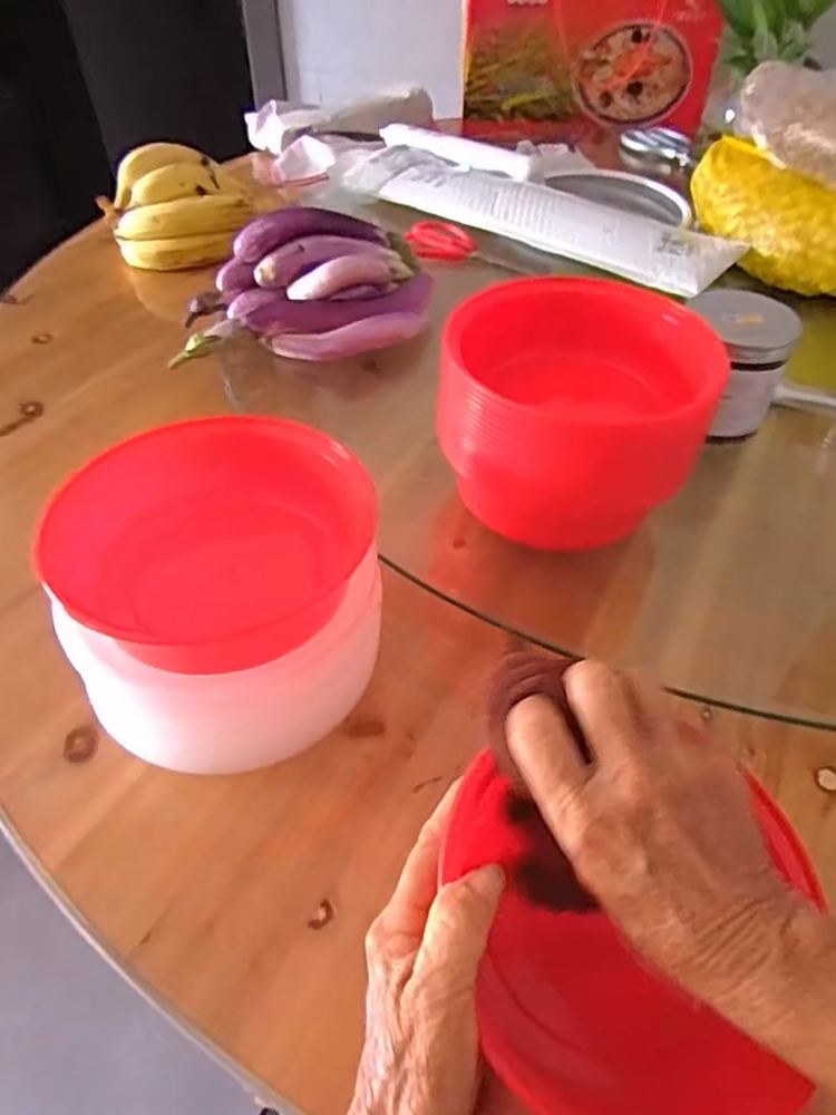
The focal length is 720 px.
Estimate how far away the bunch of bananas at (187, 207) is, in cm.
84.6
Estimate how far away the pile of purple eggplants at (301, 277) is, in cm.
66.5
